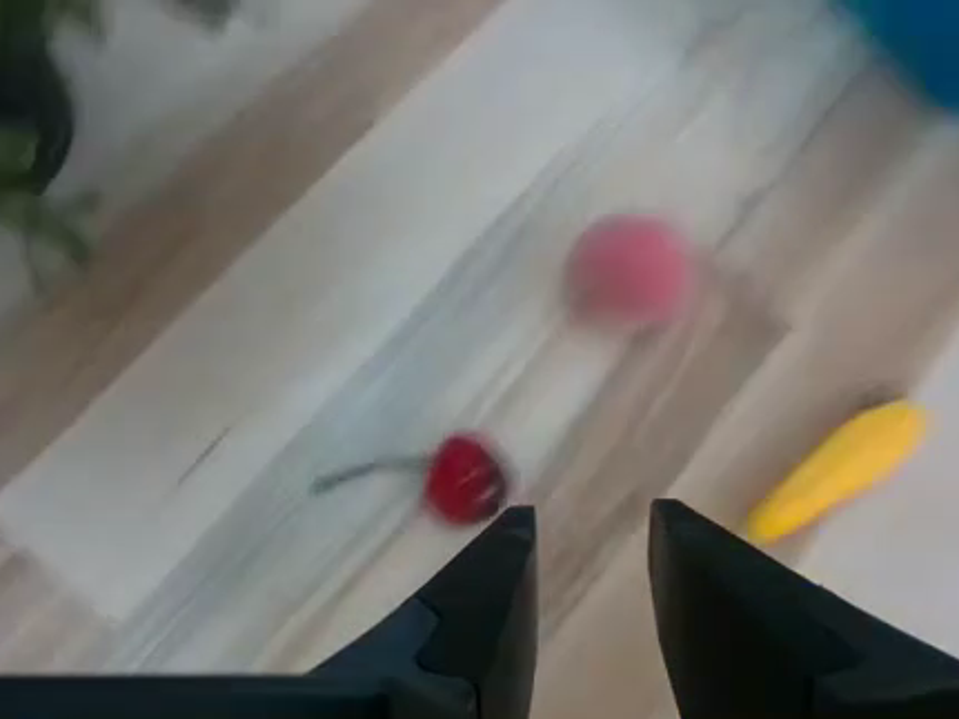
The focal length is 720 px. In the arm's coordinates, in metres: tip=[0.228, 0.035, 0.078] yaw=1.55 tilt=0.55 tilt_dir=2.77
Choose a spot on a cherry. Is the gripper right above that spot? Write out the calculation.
Cherry: at (461, 477)
Spot straight below the gripper: (493, 532)
Error right in the picture ≈ -0.009 m
Error up in the picture ≈ 0.014 m
Picture right, in the arm's axes = (cos(yaw), sin(yaw)) = (cos(1.55), sin(1.55)) = (0.021, 1.000)
Picture up, in the arm's axes = (-sin(yaw), cos(yaw)) = (-1.000, 0.021)
Move = error right × picture right + error up × picture up = -0.009 × (0.021, 1.000) + 0.014 × (-1.000, 0.021) = (-0.014, -0.009) m
Goal = tip + move = (0.228, 0.035) + (-0.014, -0.009) = (0.214, 0.026) m
Length of the move = √((-0.014)² + (-0.009)²) = 0.017 m
Lined up (within 0.02 m)? 0.017 < 0.02, so yes
